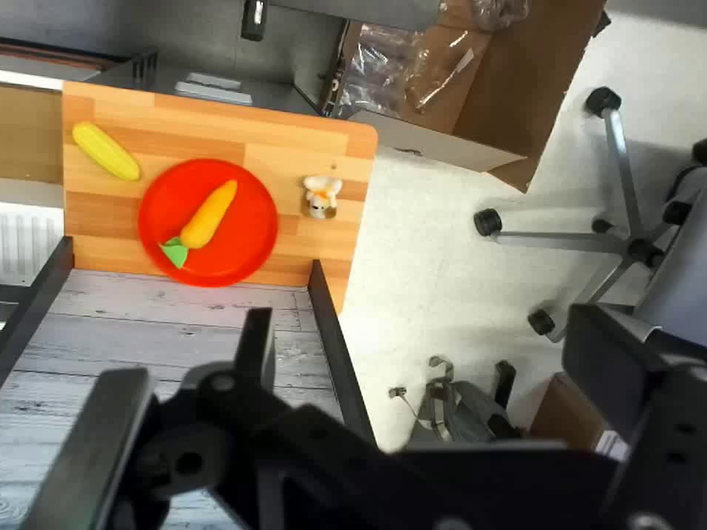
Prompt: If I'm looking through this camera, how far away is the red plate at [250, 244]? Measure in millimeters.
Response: 742 millimeters

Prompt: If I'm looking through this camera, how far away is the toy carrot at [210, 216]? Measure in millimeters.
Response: 683 millimeters

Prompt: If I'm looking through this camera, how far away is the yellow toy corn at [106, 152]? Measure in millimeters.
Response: 648 millimeters

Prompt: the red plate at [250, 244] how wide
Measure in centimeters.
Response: 18.1 centimeters

